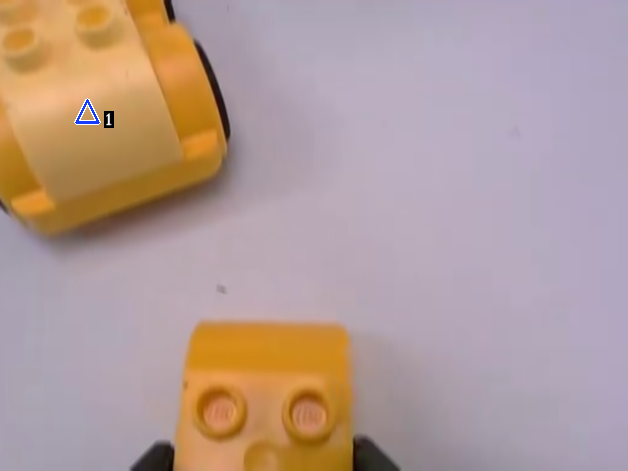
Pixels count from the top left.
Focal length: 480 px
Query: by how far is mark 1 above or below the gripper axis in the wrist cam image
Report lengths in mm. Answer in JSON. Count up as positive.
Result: {"up_mm": 63}
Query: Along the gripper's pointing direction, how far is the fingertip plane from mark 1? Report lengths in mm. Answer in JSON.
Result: {"result_mm": 37}
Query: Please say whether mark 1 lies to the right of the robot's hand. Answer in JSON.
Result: {"result": false}
